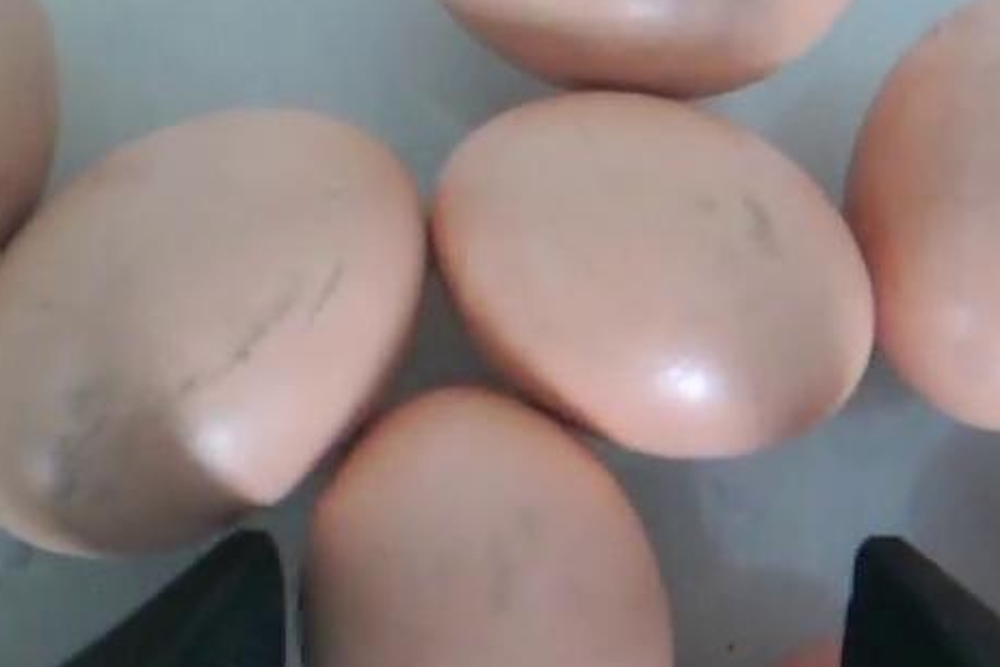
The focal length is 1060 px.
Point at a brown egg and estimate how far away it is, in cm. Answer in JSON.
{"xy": [488, 605], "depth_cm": 10.8}
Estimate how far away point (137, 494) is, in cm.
10.5
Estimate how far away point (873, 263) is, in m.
0.134
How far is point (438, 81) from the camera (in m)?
0.159
